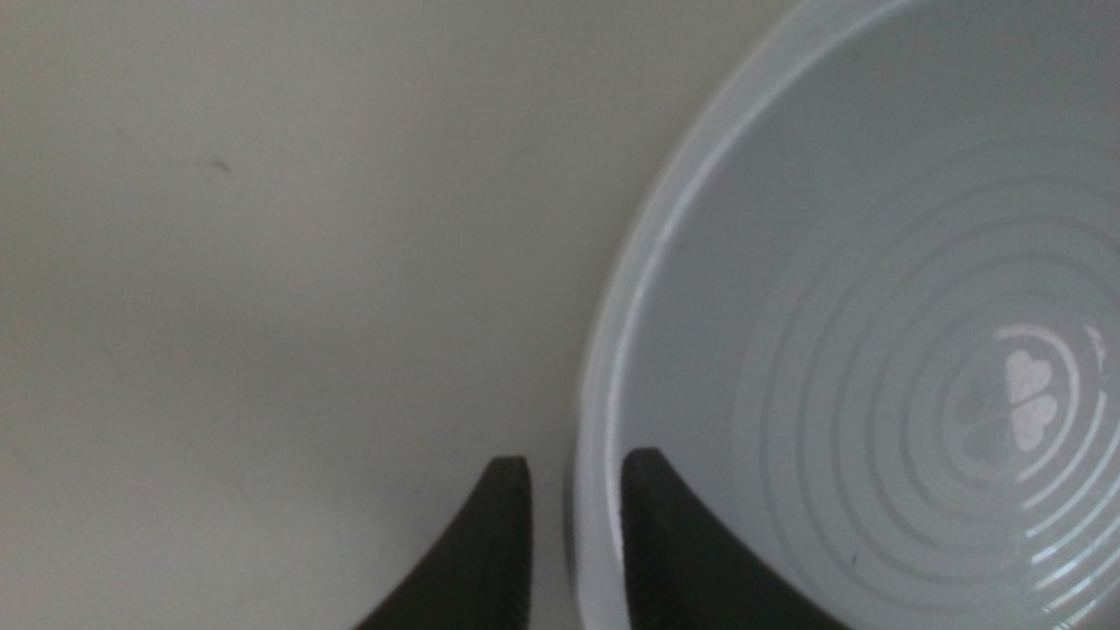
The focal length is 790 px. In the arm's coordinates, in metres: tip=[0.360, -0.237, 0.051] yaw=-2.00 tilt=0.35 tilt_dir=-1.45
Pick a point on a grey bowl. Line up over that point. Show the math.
Grey bowl: pixel (875, 350)
Where the gripper would land: (549, 474)
Error right in the image: about 0.070 m
Error up in the image: about 0.015 m
Image right, in the arm's axes = (cos(yaw), sin(yaw)) = (cos(-2.00), sin(-2.00)) = (-0.416, -0.909)
Image up, in the arm's axes = (-sin(yaw), cos(yaw)) = (0.909, -0.416)
Move = error right * image right + error up * image up = 0.070 * (-0.416, -0.909) + 0.015 * (0.909, -0.416) = (-0.015, -0.070) m
Target = tip + move = (0.360, -0.237) + (-0.015, -0.070) = (0.345, -0.307) m
Distance to move = sqrt((-0.015)^2 + (-0.070)^2) = 0.072 m
Already lined up (within 0.02 m)? 0.072 >= 0.02, so no
